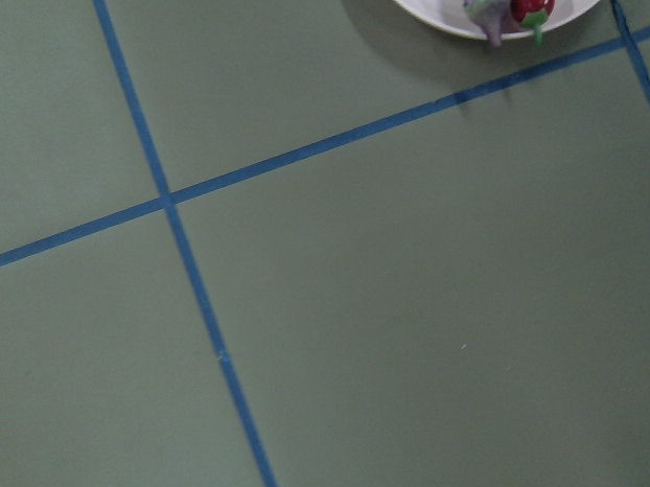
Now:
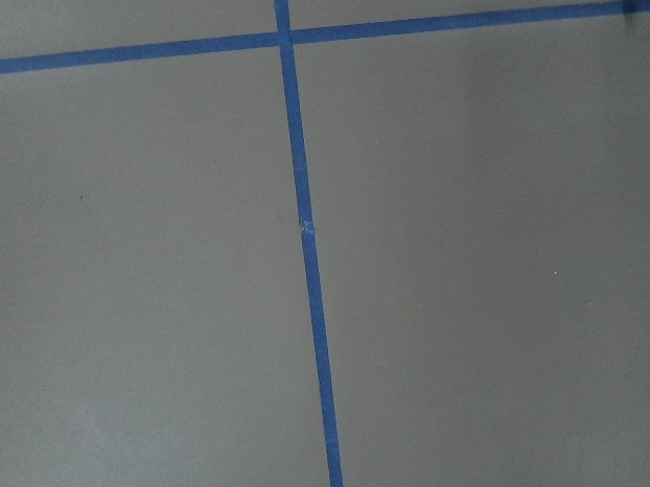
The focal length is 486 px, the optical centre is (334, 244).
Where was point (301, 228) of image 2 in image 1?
[218, 357]
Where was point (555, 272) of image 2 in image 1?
[459, 345]
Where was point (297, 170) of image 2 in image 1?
[202, 309]
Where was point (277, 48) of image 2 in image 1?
[162, 211]
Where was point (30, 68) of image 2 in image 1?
out of view
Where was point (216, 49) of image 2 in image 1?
[114, 224]
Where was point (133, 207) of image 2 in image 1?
[70, 373]
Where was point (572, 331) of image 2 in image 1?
[491, 397]
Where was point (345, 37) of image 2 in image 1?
[218, 187]
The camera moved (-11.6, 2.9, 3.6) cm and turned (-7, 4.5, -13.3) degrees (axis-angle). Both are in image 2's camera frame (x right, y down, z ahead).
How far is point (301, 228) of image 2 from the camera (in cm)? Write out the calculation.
Match in image 1: (218, 357)
Lens distortion: small
Corrected for the turn = (218, 357) rotated by (7, -4.5, 13.3) degrees = (163, 264)
Disparity in x = 163 - 301 = -138 px
Pixels from centre = 163 - 334 = -171 px
Depth = (focal length * move right - pixels from centre * move ahead) / disparity = (486 * (-11.6) - (-171) * 3.6) / (-138) = (-5637.6 - (-615.6)) / (-138) = -5022 / (-138) = 36.4 cm
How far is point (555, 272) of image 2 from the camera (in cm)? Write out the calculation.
Match in image 1: (459, 345)
Lens distortion: small
Corrected for the turn = (459, 345) rotated by (7, -4.5, 13.3) degrees = (398, 304)
Disparity in x = 398 - 555 = -157 px
Pixels from centre = 398 - 334 = 64 px
Depth = (focal length * move right - pixels from centre * move ahead) / disparity = (486 * (-11.6) - 64 * 3.6) / (-157) = (-5637.6 - 230.4) / (-157) = -5868 / (-157) = 37.4 cm
